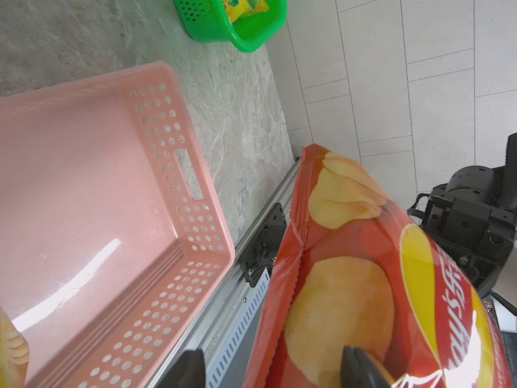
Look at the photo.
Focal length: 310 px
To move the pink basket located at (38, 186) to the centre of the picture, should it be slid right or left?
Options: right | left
right
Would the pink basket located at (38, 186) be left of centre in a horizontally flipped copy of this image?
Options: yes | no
no
